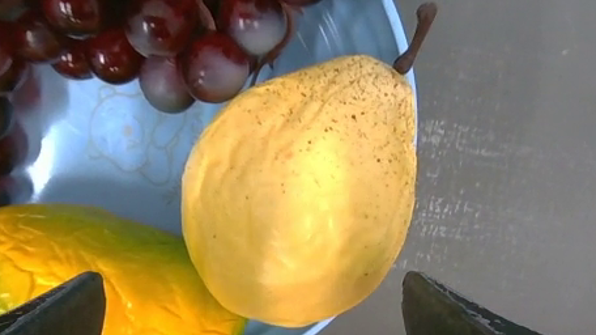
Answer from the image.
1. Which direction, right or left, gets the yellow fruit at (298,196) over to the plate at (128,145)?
left
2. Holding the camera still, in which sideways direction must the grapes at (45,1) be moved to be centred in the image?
right
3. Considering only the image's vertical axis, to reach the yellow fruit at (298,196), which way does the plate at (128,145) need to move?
down
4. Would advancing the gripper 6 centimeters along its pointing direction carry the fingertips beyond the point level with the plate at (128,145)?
no
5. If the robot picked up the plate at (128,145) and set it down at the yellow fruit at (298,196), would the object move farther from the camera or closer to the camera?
closer
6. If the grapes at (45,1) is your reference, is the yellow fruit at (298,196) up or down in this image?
down
